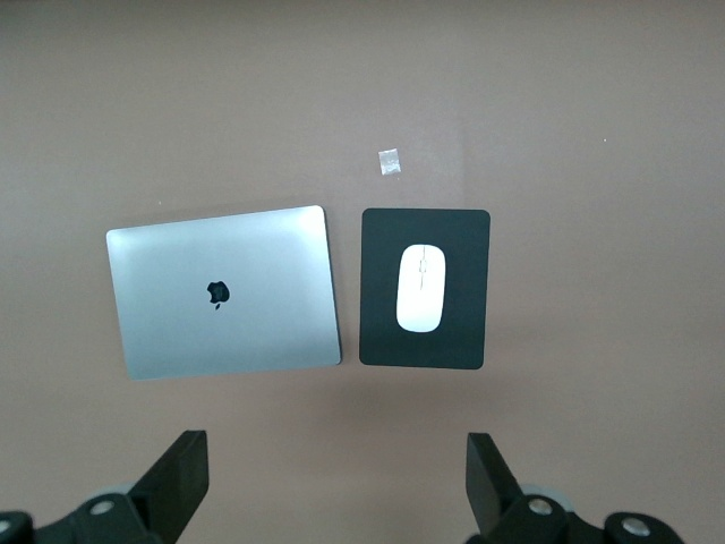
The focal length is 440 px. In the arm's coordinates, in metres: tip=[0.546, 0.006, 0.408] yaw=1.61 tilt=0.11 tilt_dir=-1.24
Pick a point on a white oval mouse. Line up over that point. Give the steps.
White oval mouse: at (421, 278)
Spot straight below the gripper: (391, 286)
Error right in the image ~ 0.039 m
Error up in the image ~ 0.010 m
Image right, in the arm's axes = (cos(yaw), sin(yaw)) = (cos(1.61), sin(1.61)) = (-0.039, 0.999)
Image up, in the arm's axes = (-sin(yaw), cos(yaw)) = (-0.999, -0.039)
Move = error right * image right + error up * image up = 0.039 * (-0.039, 0.999) + 0.010 * (-0.999, -0.039) = (-0.012, 0.039) m
New position = tip + move = (0.546, 0.006) + (-0.012, 0.039) = (0.534, 0.045) m
Length of the move = sqrt((-0.012)**2 + 0.039**2) = 0.041 m
Lined up before moving (within 0.02 m)? 0.041 >= 0.02, so no
